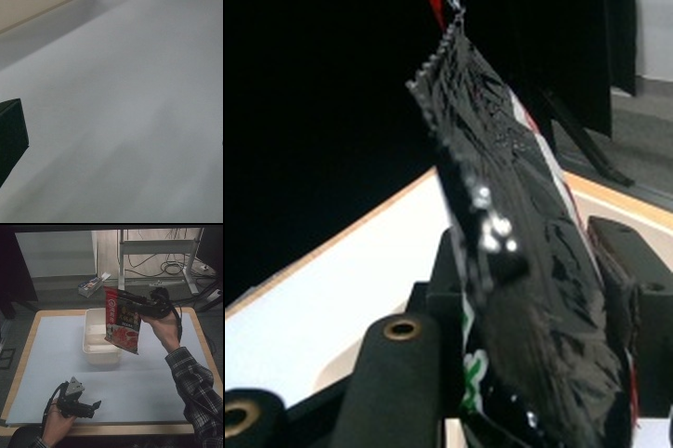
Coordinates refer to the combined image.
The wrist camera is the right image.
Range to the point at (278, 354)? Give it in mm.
About 444 mm.
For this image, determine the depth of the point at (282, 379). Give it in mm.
About 419 mm.
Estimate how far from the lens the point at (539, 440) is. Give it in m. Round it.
About 0.06 m.
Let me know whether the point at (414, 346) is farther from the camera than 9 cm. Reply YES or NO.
NO.
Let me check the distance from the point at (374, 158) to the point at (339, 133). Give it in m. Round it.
About 0.09 m.
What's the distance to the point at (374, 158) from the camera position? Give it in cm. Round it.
About 96 cm.
